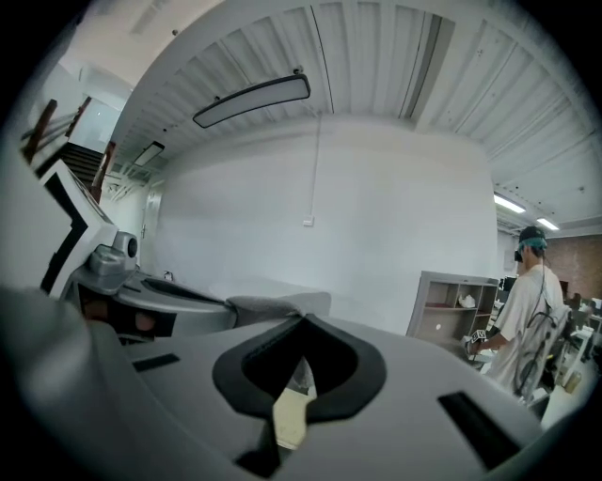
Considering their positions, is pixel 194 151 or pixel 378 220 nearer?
pixel 378 220

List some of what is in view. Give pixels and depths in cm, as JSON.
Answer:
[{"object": "cloth", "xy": [277, 305], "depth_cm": 11.1}]

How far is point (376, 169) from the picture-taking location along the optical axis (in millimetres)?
1092

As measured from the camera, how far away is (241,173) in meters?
1.43

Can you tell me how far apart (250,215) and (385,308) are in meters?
1.52

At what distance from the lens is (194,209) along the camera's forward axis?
160.7 cm

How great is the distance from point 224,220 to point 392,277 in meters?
1.76

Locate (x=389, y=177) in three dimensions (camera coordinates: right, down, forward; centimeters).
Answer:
(74.5, -56.5, 106.4)

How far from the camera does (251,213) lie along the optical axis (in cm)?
137.2

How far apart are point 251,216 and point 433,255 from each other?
171.4cm

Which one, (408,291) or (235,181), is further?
(235,181)

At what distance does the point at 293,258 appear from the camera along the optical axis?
125.0 cm

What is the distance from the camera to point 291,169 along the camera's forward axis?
50.54 inches

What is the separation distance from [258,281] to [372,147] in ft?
5.25

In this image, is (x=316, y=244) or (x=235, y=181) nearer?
(x=316, y=244)

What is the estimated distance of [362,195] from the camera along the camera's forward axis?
1121 millimetres

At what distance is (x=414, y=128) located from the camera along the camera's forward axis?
98.8 cm

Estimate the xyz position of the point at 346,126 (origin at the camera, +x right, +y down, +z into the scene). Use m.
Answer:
(0.424, -1.158, 1.158)
